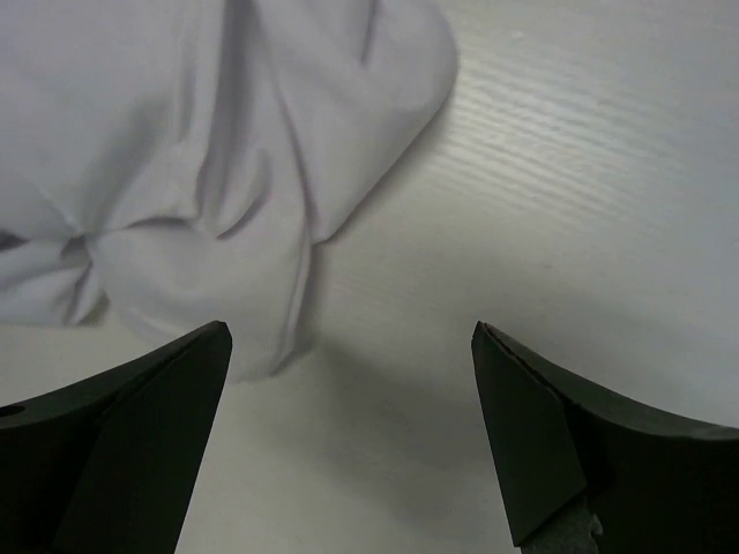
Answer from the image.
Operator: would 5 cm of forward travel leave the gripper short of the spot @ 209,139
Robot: yes
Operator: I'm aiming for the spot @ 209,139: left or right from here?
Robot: left
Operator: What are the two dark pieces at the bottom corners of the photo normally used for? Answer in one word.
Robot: Gripping
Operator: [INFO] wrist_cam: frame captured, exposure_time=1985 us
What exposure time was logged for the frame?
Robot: 1985 us
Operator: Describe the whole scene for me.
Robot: A crumpled piece of pale, whitish-grey fabric lies on a plain light surface, filling the upper left of the view. Two dark gripper fingers reach in from the bottom corners, and light reflects off the surface at the upper right.
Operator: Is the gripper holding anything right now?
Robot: No, there is nothing between its jaws.
